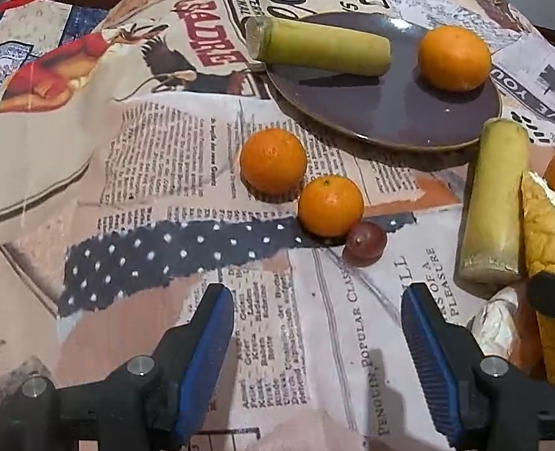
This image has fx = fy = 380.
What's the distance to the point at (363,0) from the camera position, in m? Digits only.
0.399

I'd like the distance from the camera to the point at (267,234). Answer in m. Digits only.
0.195

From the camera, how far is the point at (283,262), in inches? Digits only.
7.3

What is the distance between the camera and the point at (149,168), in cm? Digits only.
21.1

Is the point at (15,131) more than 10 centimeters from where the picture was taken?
Yes.

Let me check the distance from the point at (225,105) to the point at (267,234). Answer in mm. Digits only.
106

